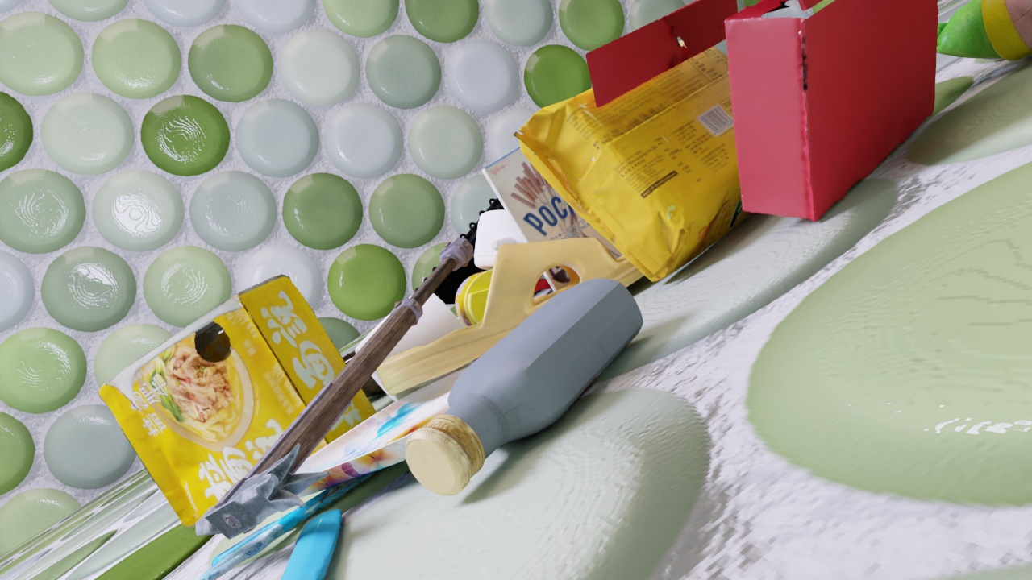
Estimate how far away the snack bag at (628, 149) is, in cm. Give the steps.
Edge pixels: (523, 154), (728, 67)
Actual size ~ 17.9 cm
Apparent size = sqrt((728 - 523)**2 + (154 - 67)**2) = 223 px
Focal length ~ 740 px
Distance from the camera = focal length * actual size / apparent size = 740 * 17.9 / 223 = 59.4 cm
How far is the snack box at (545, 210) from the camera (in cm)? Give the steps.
Edge pixels: (496, 161), (571, 284)
Actual size ~ 13.2 cm
Apparent size = sqrt((571 - 496)**2 + (284 - 161)**2) = 144 px
Distance from the camera = focal length * actual size / apparent size = 740 * 13.2 / 144 = 67.8 cm
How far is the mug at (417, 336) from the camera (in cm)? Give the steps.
Edge pixels: (365, 389), (458, 318)
Actual size ~ 11.2 cm
Apparent size = sqrt((458 - 365)**2 + (389 - 318)**2) = 117 px
Distance from the camera = focal length * actual size / apparent size = 740 * 11.2 / 117 = 70.8 cm
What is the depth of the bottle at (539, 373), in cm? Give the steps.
Edge pixels: (413, 475), (632, 295)
Actual size ~ 15.3 cm
Apparent size = sqrt((632 - 413)**2 + (475 - 295)**2) = 283 px
Distance from the camera = focal length * actual size / apparent size = 740 * 15.3 / 283 = 40.0 cm
